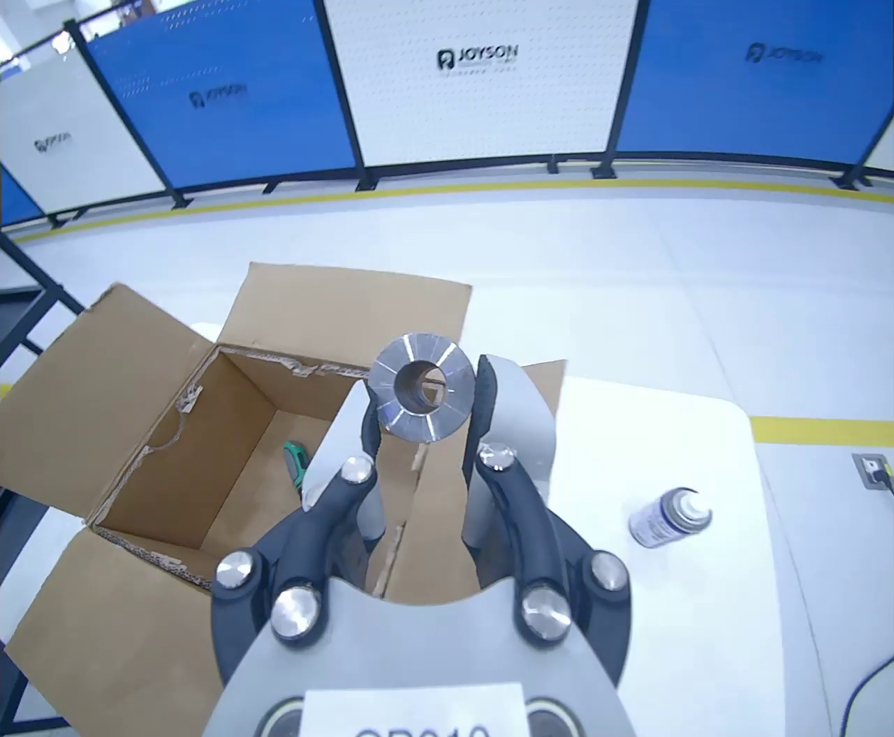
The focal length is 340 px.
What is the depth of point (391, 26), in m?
1.560
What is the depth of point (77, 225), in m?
2.456
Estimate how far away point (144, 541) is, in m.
0.336
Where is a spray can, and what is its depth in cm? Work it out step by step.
Pixel: (681, 513)
Edge pixels: (662, 495), (677, 540)
Size in the image = sqrt((677 - 662)**2 + (540 - 495)**2) = 47 px
True size ~ 4.6 cm
Depth = focal length * true size / size in the image = 340 * 4.6 / 47 = 33.3 cm
